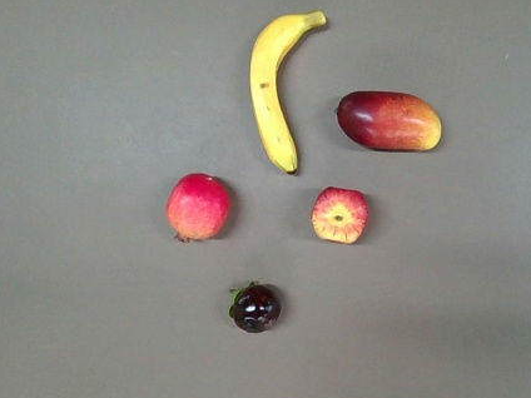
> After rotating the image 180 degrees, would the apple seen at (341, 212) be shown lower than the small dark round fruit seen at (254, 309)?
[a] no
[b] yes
[b]
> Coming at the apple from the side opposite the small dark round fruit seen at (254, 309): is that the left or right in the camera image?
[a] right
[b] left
[a]
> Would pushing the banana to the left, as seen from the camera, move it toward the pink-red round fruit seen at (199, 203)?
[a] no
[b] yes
[b]
